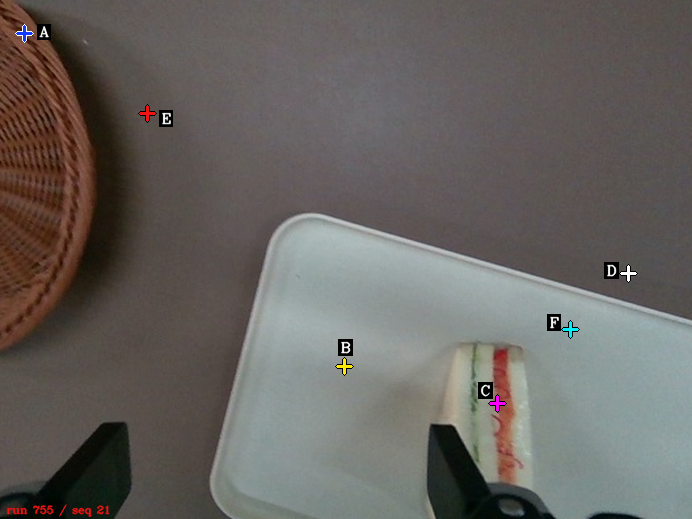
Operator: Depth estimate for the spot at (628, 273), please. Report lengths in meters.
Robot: 0.368 m
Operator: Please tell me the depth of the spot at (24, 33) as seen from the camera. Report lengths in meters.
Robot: 0.327 m
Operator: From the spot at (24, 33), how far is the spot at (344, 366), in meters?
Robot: 0.323 m
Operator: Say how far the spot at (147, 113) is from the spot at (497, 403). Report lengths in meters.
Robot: 0.332 m
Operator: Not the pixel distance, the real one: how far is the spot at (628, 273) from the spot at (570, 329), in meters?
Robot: 0.055 m
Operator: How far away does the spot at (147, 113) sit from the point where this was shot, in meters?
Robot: 0.382 m
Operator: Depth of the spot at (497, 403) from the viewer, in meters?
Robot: 0.351 m
